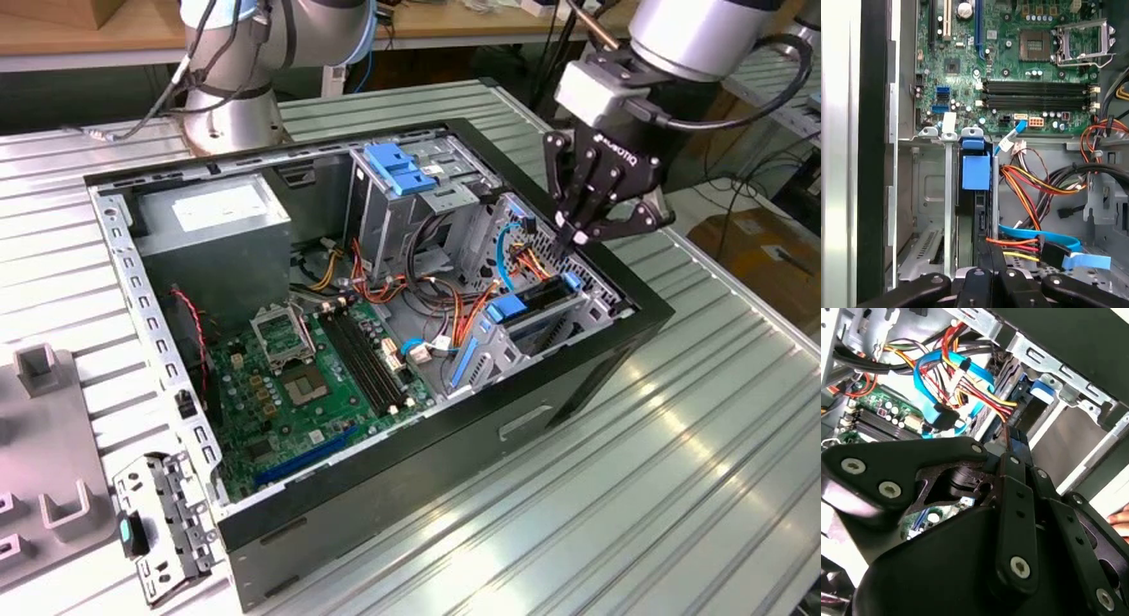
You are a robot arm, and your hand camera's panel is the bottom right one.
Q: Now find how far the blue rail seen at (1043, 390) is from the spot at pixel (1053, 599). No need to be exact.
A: Around 0.14 metres
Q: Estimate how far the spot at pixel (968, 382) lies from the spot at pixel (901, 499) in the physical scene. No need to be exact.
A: Around 0.12 metres
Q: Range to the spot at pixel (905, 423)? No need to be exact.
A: Around 0.35 metres
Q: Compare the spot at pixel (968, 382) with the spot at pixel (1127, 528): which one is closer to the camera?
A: The spot at pixel (968, 382)
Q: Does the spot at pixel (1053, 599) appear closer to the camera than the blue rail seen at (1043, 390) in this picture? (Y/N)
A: Y
